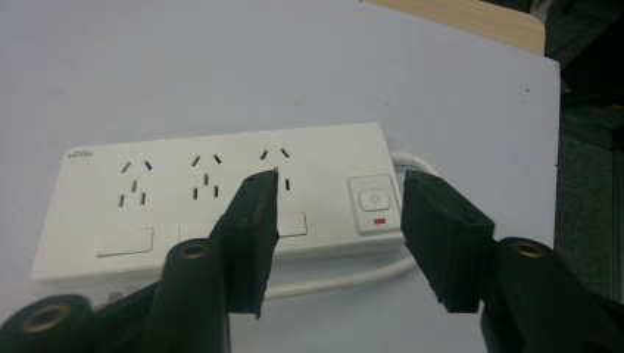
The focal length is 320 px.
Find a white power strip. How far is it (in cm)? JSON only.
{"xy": [143, 193], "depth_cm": 19.6}
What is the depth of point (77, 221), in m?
0.186
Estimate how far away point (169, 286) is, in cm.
5.9
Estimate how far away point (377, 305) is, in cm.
19.4
